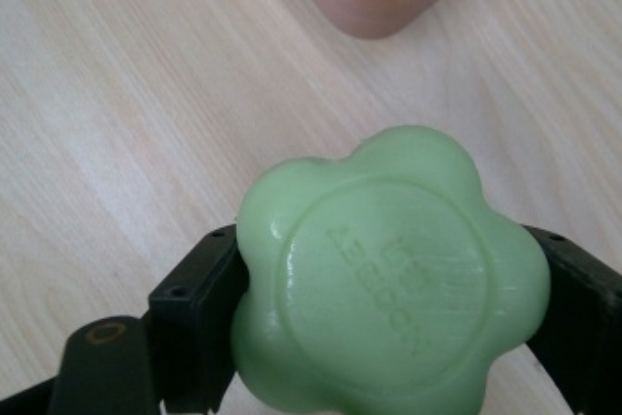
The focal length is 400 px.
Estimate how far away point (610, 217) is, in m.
0.160
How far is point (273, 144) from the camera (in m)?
0.157
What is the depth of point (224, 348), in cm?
7.4
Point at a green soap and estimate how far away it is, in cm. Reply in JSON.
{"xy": [397, 293], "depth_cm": 6.9}
